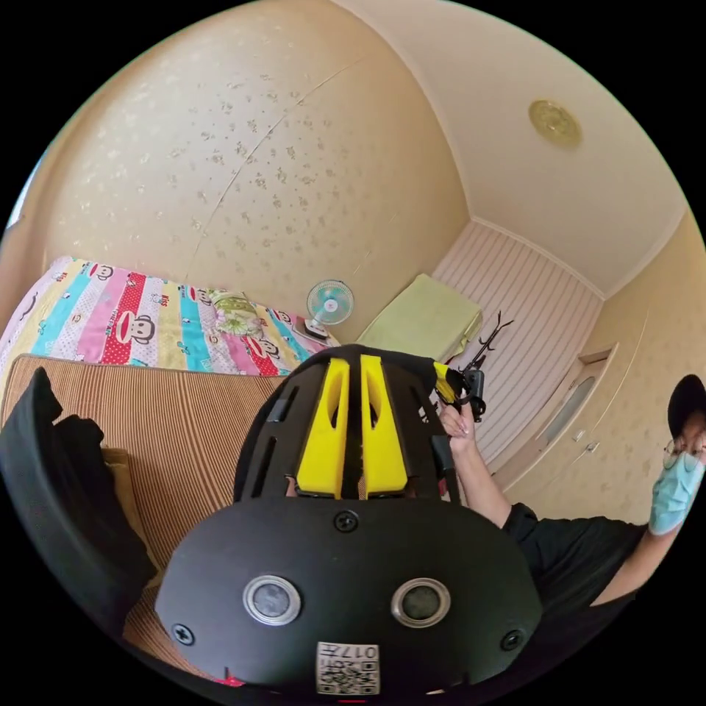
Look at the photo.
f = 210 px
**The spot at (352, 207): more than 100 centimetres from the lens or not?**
yes

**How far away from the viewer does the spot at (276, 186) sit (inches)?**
The spot at (276, 186) sits about 38.4 inches away.

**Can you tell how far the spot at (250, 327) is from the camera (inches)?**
42.5 inches from the camera.

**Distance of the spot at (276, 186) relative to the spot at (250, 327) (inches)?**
The distance is about 36.3 inches.

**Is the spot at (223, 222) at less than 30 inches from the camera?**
no

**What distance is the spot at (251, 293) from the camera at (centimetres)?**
The spot at (251, 293) sits about 134.0 centimetres away.

